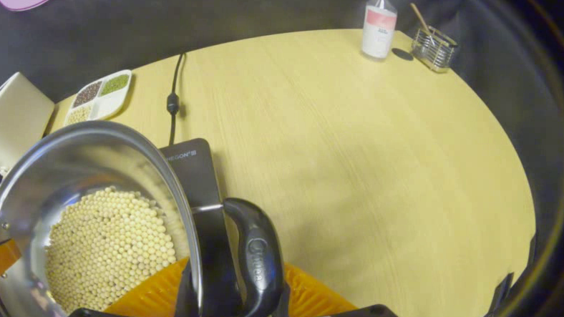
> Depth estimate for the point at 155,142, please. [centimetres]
Around 28.6 cm
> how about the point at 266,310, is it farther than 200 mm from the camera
Nope
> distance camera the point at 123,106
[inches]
Around 13.0 in
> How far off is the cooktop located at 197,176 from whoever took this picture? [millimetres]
Around 199 mm
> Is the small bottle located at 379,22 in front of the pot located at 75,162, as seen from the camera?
Nope
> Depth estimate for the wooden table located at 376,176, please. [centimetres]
Around 27.3 cm
